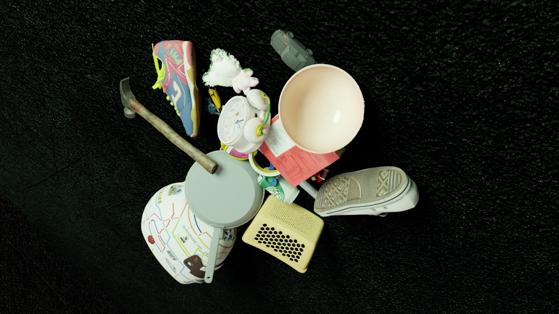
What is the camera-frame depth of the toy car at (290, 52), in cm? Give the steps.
Opposite edges: (276, 30), (313, 64)
Actual size parallel to the image plane ≈ 8.8 cm
Size in the image = √((313 - 276)² + (64 - 30)²) = 50 px
Focal length ≈ 400 px
Distance from the camera = focal length · actual size / size in the image = 400 · 8.8 / 50 = 70.4 cm
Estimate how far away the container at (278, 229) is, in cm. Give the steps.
Opposite edges: (254, 218), (314, 251)
Actual size parallel to the image plane ≈ 18.1 cm
Size in the image = √((314 - 254)² + (251 - 218)²) = 68 px
Distance from the camera = focal length · actual size / size in the image = 400 · 18.1 / 68 = 106.5 cm
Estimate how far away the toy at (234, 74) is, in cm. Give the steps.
Opposite edges: (209, 65), (258, 83)
Actual size parallel to the image plane ≈ 10.4 cm
Size in the image = √((258 - 209)² + (83 - 65)²) = 52 px
Distance from the camera = focal length · actual size / size in the image = 400 · 10.4 / 52 = 80.0 cm
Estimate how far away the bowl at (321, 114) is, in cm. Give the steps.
Opposite edges: (321, 64), (321, 153)
Actual size parallel to the image plane ≈ 16.1 cm
Size in the image = 153 - 64 = 89 px
Distance from the camera = focal length · actual size / size in the image = 400 · 16.1 / 89 = 72.4 cm
